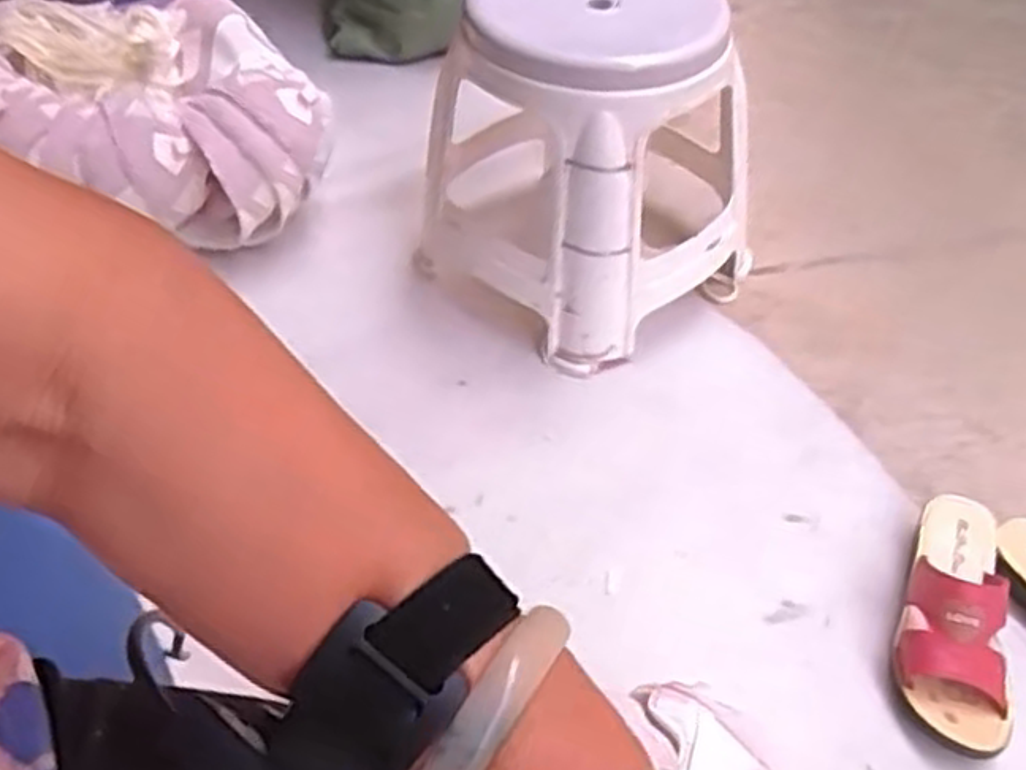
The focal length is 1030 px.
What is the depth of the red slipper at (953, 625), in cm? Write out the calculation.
Edges: (944, 494), (954, 748)
Physical span across the view ≈ 20.4 cm
Span in the image = sqrt((954 - 944)^2 + (748 - 494)^2) = 254 px
Depth = focal length * physical span / span in the image = 1030 * 20.4 / 254 = 82.7 cm
